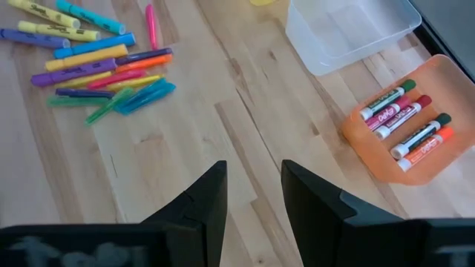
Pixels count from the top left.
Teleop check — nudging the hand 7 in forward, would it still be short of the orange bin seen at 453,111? Yes
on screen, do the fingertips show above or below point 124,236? Above
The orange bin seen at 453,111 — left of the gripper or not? No
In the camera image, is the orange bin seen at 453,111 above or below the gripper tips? Above
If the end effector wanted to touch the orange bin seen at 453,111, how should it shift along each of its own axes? 13.3 in right, 1.9 in down, 10.9 in forward
